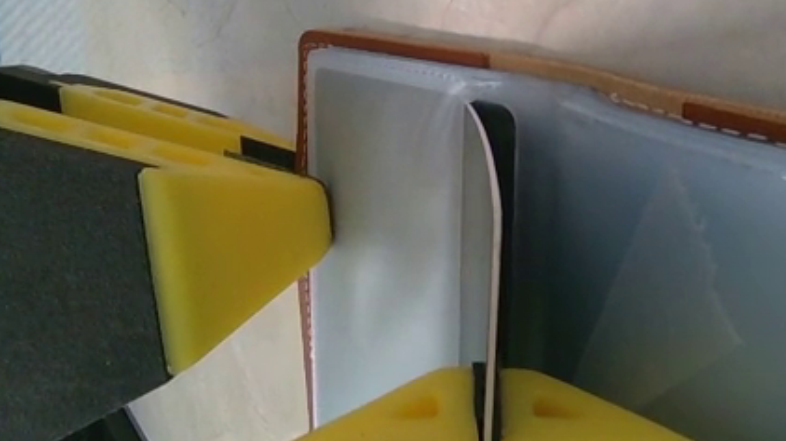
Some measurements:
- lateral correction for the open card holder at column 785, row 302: 1.3 inches right.
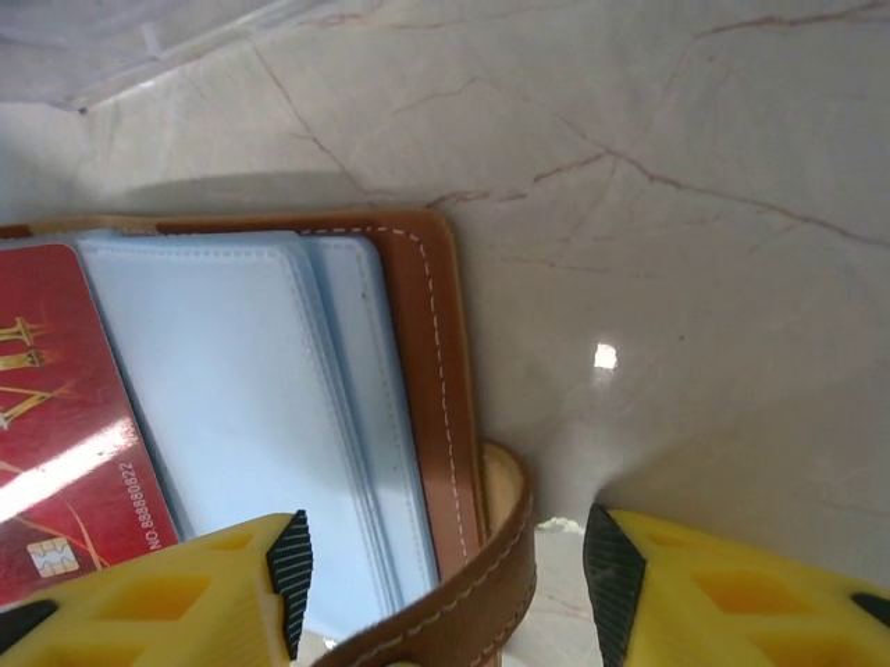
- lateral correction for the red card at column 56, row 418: 3.4 inches left.
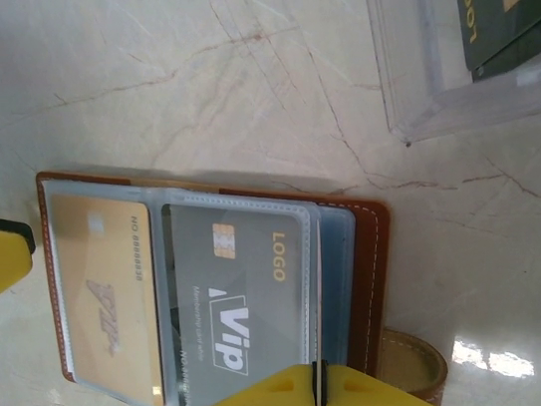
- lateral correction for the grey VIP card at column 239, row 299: 1.1 inches left.
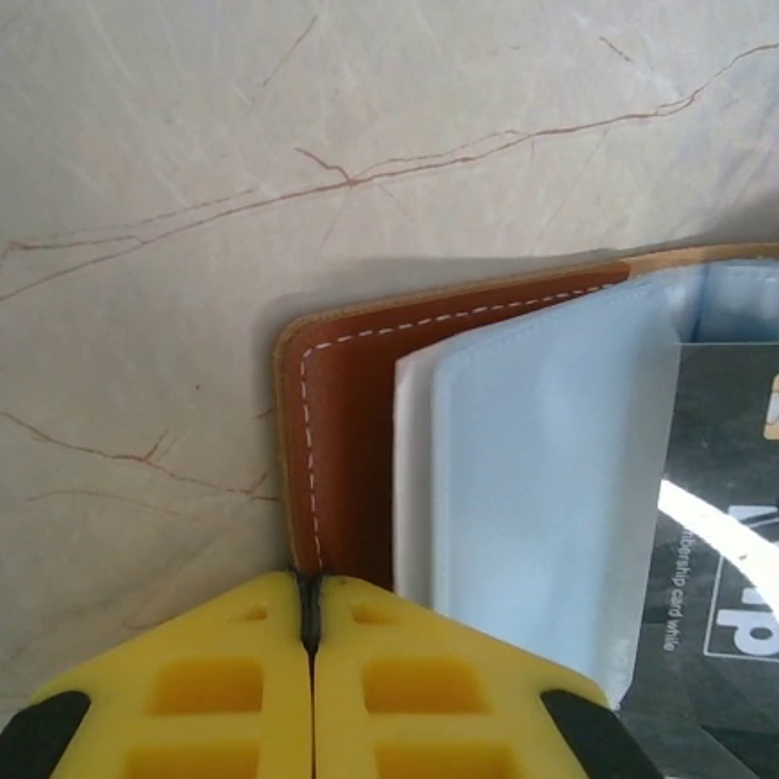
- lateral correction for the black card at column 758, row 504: 2.7 inches right.
